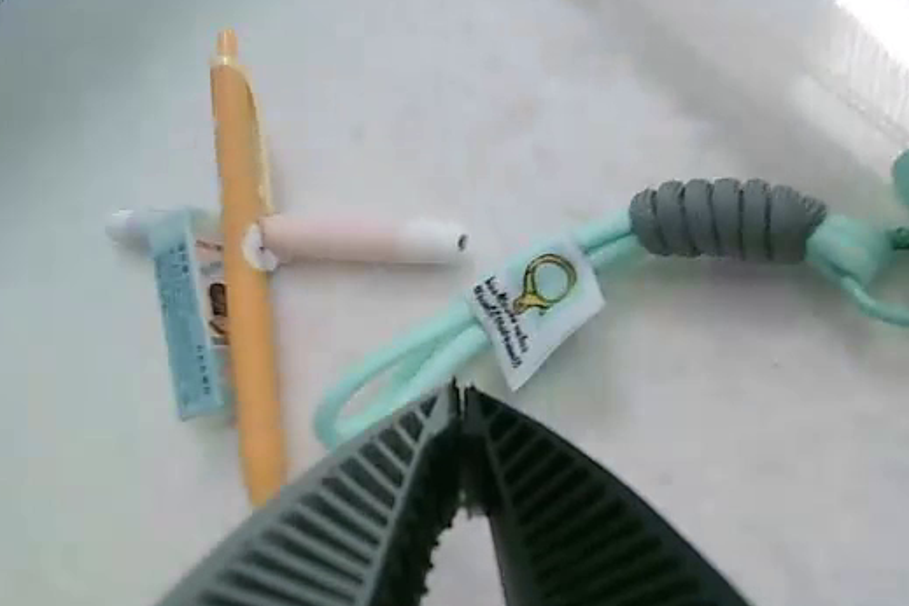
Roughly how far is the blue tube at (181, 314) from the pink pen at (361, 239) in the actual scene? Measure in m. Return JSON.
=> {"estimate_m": 0.049}
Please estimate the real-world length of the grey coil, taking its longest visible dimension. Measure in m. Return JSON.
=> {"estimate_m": 0.034}
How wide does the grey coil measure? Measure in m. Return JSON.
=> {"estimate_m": 0.015}
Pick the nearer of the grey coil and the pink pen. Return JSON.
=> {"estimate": "grey coil"}
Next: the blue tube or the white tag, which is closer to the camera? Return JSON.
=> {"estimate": "white tag"}
